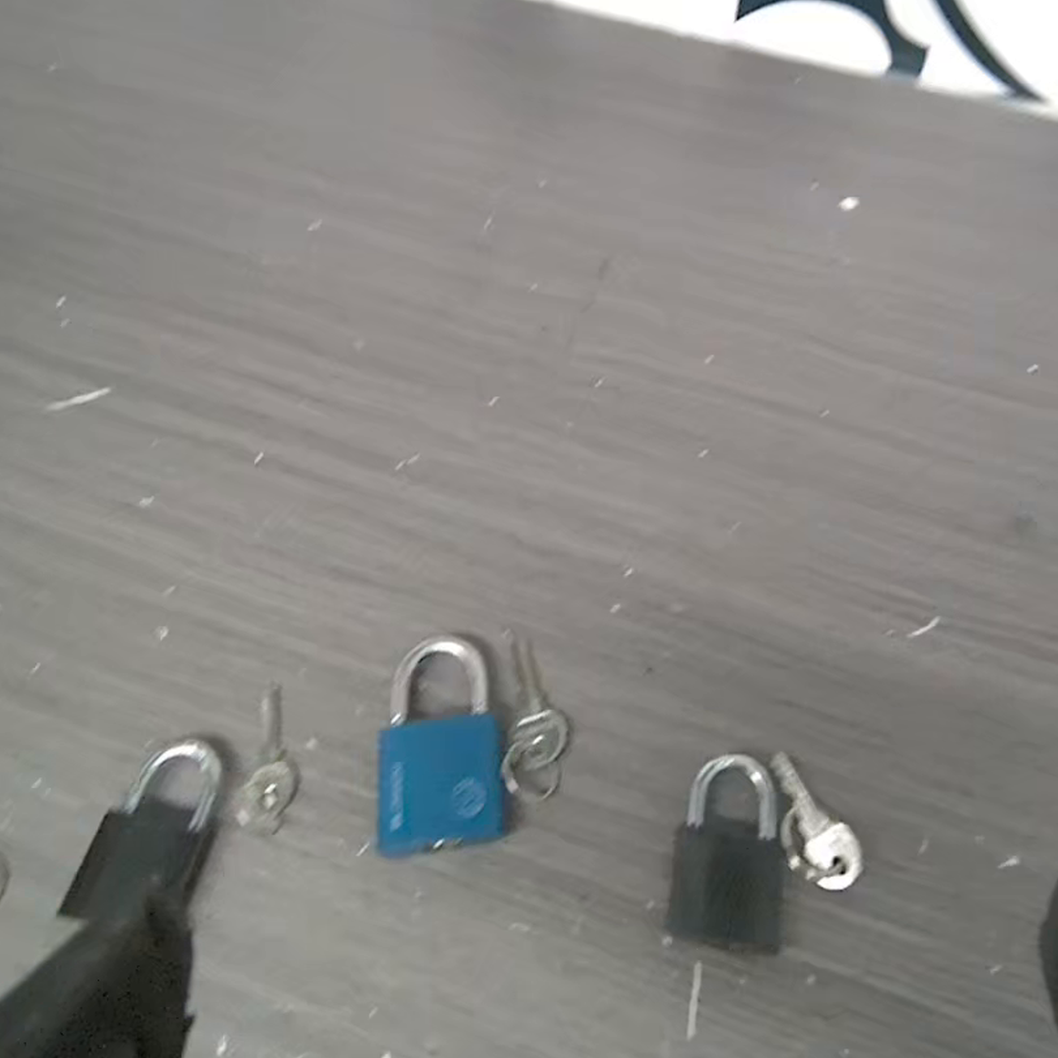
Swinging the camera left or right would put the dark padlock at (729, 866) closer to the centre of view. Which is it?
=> right
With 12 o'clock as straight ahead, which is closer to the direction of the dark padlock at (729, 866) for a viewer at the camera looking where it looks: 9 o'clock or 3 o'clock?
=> 3 o'clock
